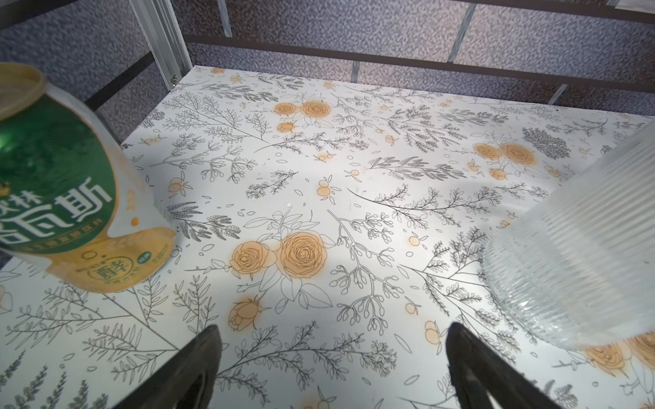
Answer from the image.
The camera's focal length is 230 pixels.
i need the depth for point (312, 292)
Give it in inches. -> I'd say 6.6 inches.
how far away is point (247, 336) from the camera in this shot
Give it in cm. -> I'd say 14.8 centimetres.
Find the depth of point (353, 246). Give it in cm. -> It's 19.2 centimetres away.
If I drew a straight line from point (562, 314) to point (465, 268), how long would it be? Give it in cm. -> The distance is about 5.9 centimetres.
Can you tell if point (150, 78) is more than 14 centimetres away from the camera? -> yes
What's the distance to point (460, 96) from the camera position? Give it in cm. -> Somewhere near 36.1 centimetres.
